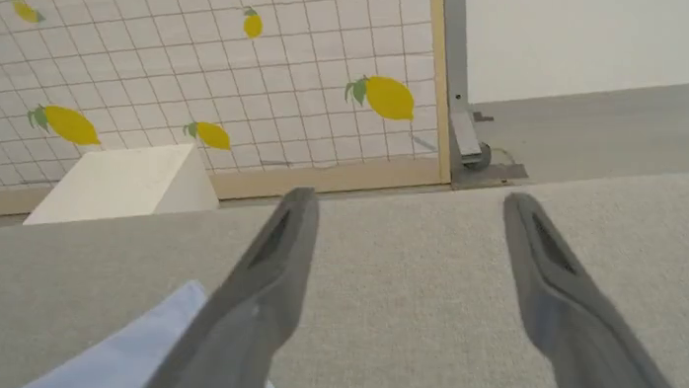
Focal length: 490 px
[INFO] excess range of the surface at (593, 50) relative to the lemon-patterned tiled panel at (107, 3): 146 mm.
[INFO] estimated 3D distance, the lemon-patterned tiled panel at (107, 3) to the surface at (593, 50): 901 mm.
[INFO] camera range to the surface at (127, 277): 358 mm.
[INFO] the surface at (24, 45)/the surface at (654, 257) farther from lens: The surface at (24, 45).
